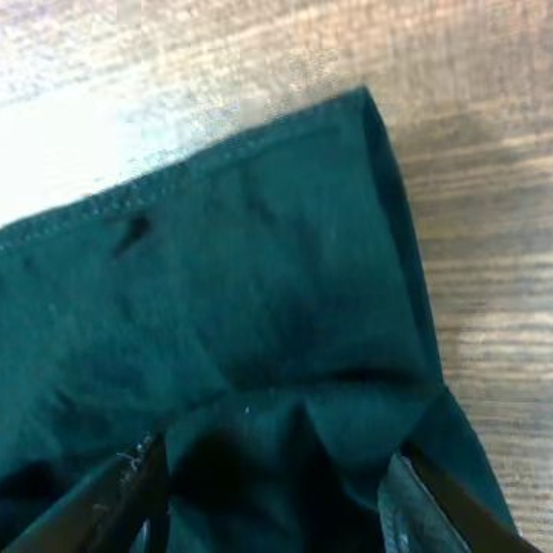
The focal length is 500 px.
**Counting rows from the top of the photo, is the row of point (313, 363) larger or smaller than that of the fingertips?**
smaller

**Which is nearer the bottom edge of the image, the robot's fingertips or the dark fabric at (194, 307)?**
the robot's fingertips

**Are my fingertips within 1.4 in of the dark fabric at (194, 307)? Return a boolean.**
false

